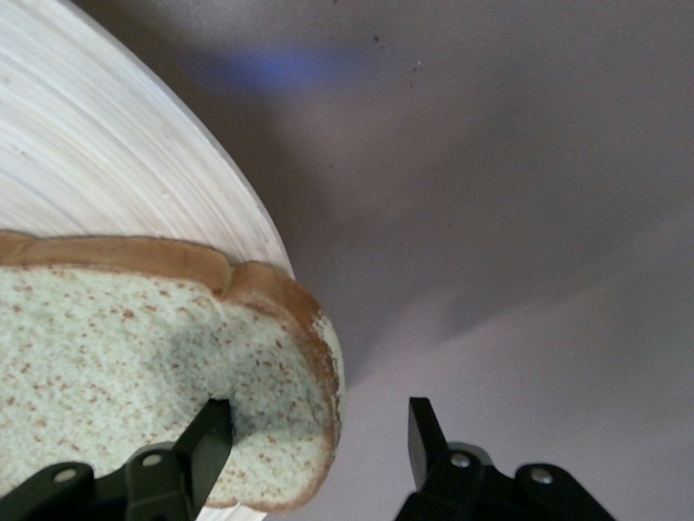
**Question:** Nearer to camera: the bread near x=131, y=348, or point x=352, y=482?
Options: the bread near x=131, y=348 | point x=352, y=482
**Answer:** the bread near x=131, y=348

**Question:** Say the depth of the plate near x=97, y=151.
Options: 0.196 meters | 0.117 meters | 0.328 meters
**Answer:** 0.117 meters

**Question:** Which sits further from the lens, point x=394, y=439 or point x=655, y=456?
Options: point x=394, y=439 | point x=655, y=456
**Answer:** point x=655, y=456

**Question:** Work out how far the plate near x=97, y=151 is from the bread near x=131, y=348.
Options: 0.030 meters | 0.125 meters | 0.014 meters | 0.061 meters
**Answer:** 0.061 meters

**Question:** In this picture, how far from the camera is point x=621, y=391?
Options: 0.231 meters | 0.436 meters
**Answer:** 0.231 meters

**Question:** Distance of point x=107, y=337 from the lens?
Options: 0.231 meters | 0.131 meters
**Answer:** 0.131 meters

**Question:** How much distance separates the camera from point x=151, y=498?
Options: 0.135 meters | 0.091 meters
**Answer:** 0.091 meters

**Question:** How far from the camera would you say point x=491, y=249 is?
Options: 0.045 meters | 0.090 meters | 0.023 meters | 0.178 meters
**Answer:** 0.178 meters

